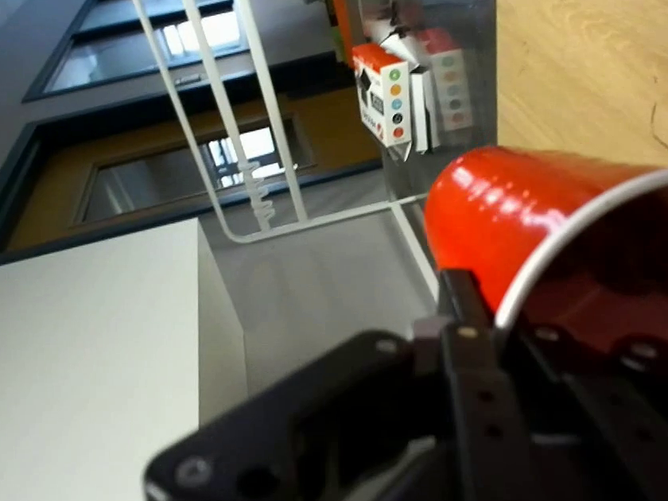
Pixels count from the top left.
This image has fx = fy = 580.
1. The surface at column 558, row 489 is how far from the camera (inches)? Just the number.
3.3
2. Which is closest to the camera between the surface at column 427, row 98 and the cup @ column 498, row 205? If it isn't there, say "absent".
cup @ column 498, row 205
